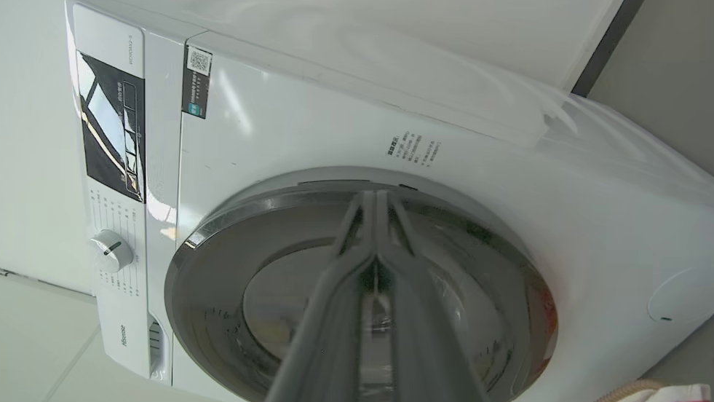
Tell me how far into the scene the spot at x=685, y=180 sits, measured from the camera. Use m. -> The depth is 0.424 m.
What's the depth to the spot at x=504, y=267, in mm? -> The camera is 361 mm from the spot at x=504, y=267.
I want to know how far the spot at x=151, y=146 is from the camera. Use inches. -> About 14.9 in from the camera.
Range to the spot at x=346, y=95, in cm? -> Looks like 32.3 cm.
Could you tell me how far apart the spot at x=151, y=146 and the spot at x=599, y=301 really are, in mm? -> Close to 555 mm.
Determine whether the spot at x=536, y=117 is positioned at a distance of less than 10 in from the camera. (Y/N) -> N
